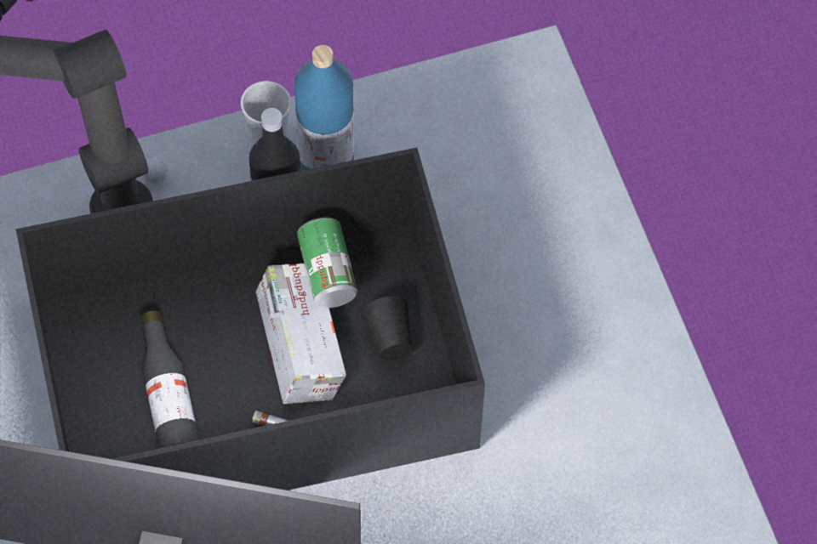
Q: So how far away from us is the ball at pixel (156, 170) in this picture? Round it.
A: The picture puts the ball at pixel (156, 170) at a depth of 13 feet.
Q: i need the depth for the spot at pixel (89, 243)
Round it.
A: The spot at pixel (89, 243) sits 13 feet from the camera.
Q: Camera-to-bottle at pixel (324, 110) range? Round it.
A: From the lens, the bottle at pixel (324, 110) is about 13 feet away.
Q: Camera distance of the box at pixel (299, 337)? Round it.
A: The picture puts the box at pixel (299, 337) at a depth of 13 feet.
